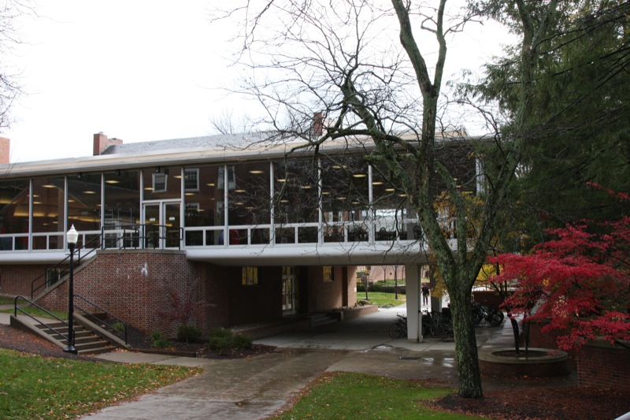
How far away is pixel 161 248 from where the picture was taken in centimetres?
2250

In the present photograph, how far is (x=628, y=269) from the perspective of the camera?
10.9 metres

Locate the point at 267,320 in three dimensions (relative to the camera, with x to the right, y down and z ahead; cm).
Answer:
(-210, 485, 2742)

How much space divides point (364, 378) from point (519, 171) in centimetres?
646

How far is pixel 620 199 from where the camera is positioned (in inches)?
448

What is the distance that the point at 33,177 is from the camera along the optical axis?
83.9 ft

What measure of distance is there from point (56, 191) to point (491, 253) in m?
17.2

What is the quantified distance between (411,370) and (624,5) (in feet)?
31.4

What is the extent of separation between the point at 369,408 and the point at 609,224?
5488 mm

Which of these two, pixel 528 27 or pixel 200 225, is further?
pixel 200 225

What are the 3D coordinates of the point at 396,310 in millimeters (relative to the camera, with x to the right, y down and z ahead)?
(5308, 6514, 40562)

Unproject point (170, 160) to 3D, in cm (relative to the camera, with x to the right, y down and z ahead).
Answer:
(-531, -182, 2289)

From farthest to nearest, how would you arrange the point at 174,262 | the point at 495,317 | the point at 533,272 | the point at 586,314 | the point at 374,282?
1. the point at 374,282
2. the point at 495,317
3. the point at 174,262
4. the point at 586,314
5. the point at 533,272

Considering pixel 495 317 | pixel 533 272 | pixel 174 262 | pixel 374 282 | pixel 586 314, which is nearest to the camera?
pixel 533 272

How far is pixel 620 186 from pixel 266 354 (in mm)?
11703

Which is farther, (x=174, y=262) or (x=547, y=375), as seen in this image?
(x=174, y=262)

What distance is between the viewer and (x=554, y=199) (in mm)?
13508

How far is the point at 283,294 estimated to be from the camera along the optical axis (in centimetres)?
3052

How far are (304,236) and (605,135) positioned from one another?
11.4 metres

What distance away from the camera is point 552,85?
1365 cm

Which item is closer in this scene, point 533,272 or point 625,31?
point 533,272

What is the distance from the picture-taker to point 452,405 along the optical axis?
10602 mm

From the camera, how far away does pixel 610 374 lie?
39.2 feet
